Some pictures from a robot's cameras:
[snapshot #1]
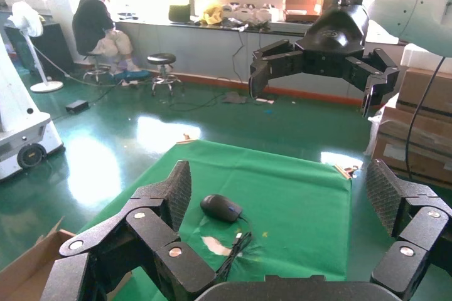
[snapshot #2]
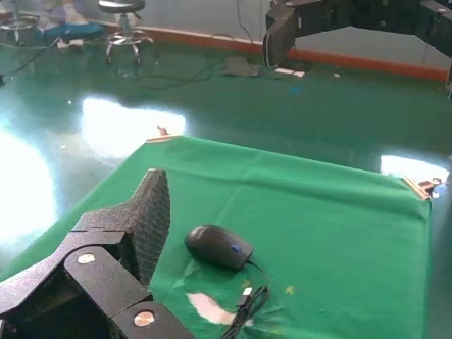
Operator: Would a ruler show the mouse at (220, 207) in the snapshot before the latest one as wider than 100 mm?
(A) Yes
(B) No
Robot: (B)
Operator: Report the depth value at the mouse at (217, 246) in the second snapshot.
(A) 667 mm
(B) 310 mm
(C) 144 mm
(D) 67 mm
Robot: (A)
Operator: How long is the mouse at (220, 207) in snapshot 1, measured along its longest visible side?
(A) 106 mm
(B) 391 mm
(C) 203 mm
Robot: (A)
